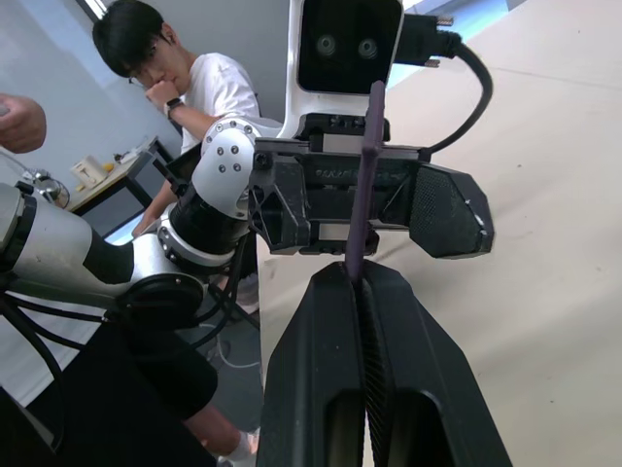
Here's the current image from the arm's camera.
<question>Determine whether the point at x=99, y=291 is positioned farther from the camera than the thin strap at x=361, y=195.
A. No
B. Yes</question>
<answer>B</answer>
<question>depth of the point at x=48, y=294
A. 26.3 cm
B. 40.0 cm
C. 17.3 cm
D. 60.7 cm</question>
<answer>A</answer>
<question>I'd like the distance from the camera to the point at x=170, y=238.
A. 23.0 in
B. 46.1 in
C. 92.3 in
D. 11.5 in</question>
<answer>D</answer>
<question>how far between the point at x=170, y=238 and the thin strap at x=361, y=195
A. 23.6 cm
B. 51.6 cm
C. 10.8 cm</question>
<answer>A</answer>
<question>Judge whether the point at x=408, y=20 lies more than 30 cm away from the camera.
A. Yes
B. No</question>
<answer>B</answer>
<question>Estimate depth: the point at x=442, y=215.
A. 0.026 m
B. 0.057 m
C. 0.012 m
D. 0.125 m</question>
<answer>D</answer>
